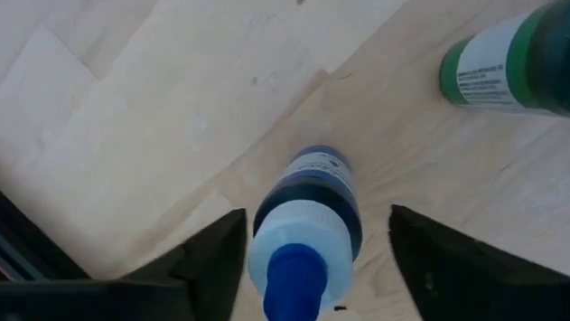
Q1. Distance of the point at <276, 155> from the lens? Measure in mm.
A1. 169 mm

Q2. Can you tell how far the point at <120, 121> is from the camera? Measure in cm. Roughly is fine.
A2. 18 cm

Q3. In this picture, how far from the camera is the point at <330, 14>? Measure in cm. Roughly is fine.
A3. 15 cm

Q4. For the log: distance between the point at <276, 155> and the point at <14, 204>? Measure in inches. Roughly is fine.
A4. 8 in

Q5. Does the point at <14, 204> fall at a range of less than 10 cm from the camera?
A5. no

